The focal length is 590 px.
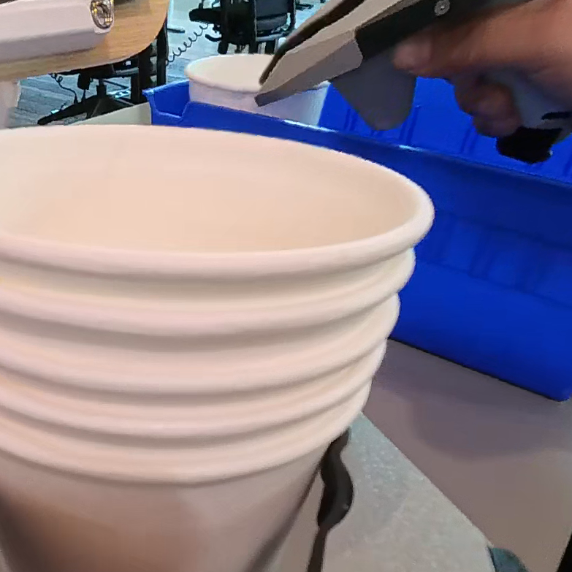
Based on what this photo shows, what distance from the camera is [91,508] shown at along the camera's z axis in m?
0.087

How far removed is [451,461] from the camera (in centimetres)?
28.4

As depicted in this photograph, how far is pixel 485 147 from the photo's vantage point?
1.664 feet

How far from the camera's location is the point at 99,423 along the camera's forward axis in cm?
7.8

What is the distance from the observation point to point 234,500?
94mm

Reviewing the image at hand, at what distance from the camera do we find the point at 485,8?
32.5 cm

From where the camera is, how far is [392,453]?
111 mm

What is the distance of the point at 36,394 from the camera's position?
0.080 metres
